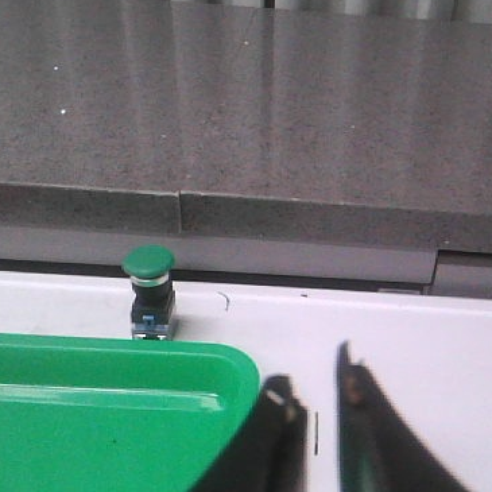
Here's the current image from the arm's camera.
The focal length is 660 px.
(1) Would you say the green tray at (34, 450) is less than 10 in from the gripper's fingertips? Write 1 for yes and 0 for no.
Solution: 0
